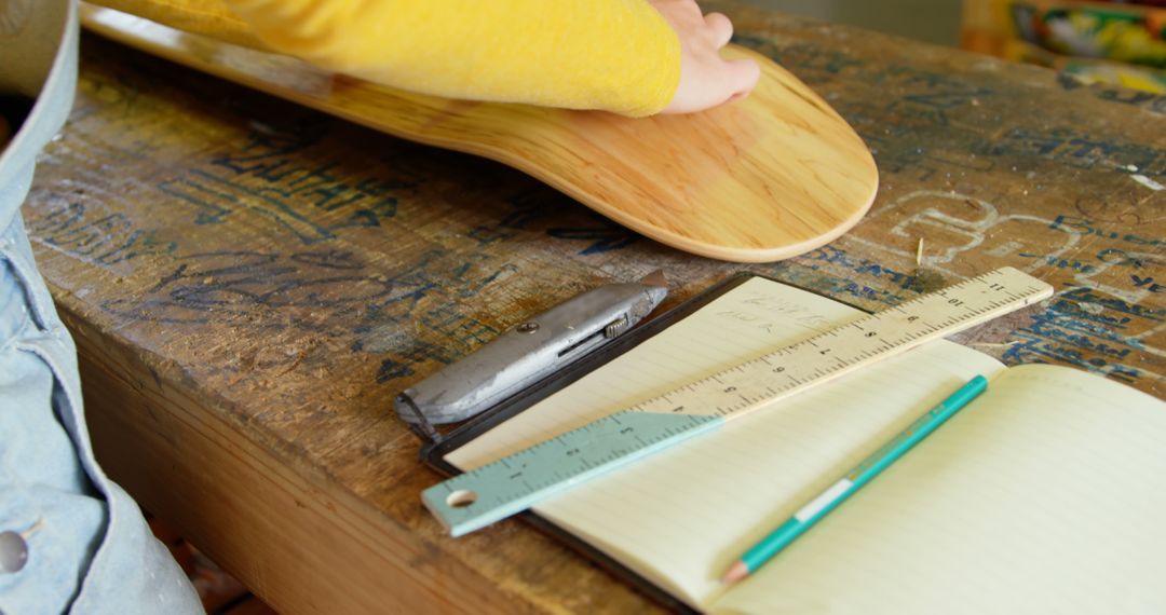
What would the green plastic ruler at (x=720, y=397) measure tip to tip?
0.276 metres

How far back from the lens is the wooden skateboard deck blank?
0.846 metres

